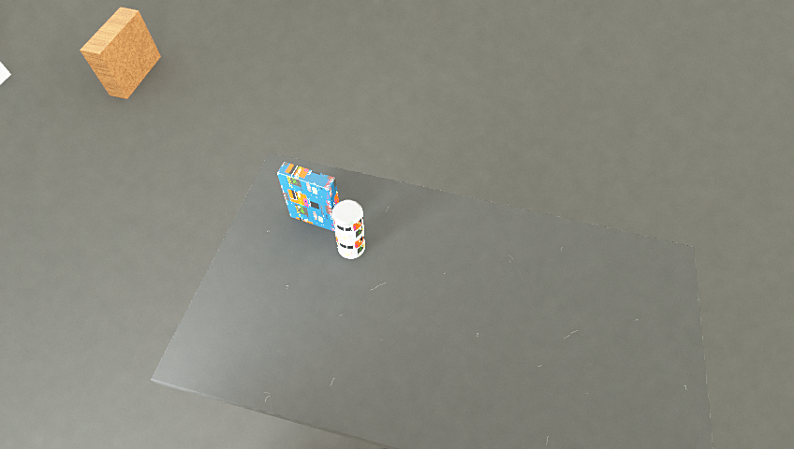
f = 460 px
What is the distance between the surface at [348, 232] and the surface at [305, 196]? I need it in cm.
11.7 centimeters
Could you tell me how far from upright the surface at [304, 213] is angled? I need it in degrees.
0°
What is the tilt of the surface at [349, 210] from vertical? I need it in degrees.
90°
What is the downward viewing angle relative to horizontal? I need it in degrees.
59°
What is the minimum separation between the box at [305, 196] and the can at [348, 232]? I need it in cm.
2.2 centimeters
